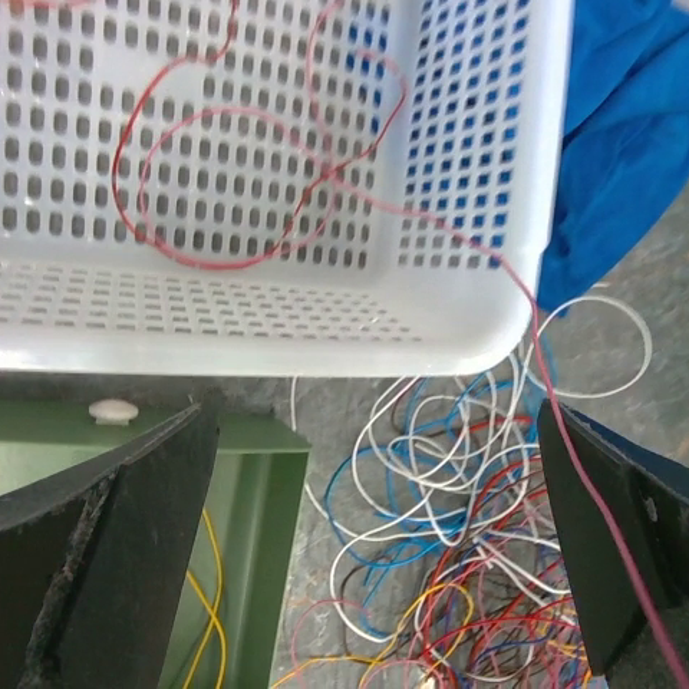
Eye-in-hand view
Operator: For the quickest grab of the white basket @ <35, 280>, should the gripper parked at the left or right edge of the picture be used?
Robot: Left.
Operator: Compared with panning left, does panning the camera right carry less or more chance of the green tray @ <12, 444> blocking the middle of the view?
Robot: Less.
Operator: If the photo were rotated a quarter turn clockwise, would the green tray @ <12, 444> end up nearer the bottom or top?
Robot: Top.
